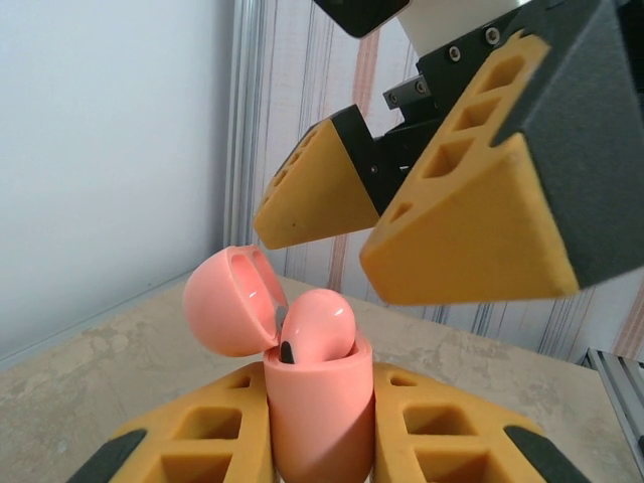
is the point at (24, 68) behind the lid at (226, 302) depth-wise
Yes.
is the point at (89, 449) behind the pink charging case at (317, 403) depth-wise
Yes.
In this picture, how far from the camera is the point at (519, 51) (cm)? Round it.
8cm.
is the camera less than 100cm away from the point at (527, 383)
Yes.
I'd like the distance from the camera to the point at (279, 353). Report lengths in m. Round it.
0.07m.
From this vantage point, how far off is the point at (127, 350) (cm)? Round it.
53cm.
